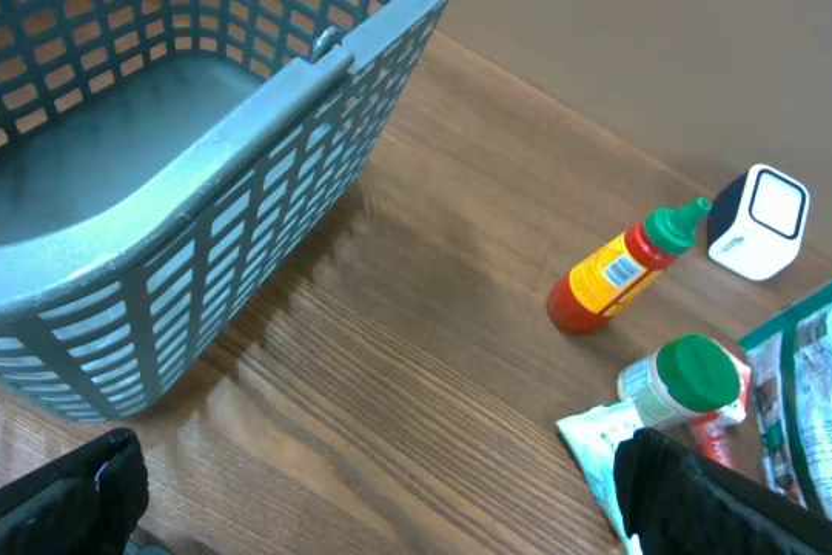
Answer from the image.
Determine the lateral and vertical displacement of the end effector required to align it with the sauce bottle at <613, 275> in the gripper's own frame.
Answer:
right by 198 millimeters / down by 118 millimeters
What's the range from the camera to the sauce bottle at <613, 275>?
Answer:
438 millimeters
